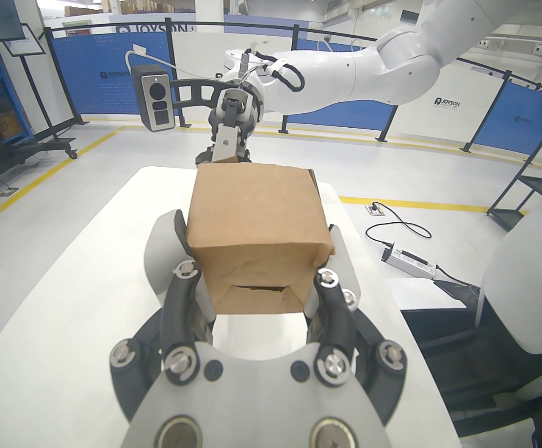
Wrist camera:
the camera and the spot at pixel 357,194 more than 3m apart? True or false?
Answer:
false
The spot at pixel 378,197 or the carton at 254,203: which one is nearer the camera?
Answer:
carton at 254,203
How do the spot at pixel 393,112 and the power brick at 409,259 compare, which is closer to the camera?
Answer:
power brick at 409,259
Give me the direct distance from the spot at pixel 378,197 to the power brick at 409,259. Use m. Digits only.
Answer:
0.79
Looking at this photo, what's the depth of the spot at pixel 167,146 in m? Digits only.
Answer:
2.28
